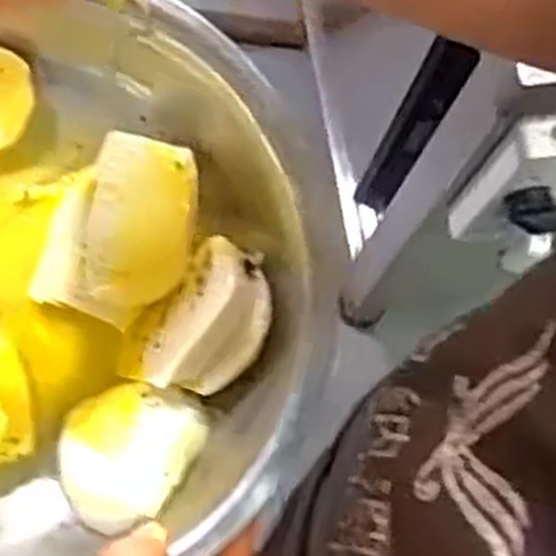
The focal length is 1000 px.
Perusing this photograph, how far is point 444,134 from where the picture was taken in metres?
0.919

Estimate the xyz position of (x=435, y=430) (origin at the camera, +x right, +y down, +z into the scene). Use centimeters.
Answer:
(4.9, 4.8, 32.0)

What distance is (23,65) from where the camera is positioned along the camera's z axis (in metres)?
0.455

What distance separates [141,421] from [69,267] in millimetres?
79

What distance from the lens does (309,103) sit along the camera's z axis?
3.856 feet

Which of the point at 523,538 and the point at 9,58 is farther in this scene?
the point at 9,58

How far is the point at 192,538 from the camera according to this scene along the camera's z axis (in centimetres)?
40.8

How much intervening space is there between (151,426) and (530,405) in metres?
0.200

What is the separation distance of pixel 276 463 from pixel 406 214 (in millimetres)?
604

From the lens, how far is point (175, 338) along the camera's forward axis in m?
0.438

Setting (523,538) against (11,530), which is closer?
(523,538)

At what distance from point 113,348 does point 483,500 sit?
0.222 metres

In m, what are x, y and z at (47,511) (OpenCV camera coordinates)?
(-0.104, 0.106, 0.445)

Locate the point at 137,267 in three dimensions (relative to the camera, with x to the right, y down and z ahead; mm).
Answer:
(-63, -5, 445)

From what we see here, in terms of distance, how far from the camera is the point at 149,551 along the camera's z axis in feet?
1.274

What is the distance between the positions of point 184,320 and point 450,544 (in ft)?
0.603

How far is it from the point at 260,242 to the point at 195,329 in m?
0.059

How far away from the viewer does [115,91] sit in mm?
462

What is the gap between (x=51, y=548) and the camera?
1.393 feet

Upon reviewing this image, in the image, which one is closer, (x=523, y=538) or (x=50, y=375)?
(x=523, y=538)

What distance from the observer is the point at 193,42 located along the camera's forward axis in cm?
43.6
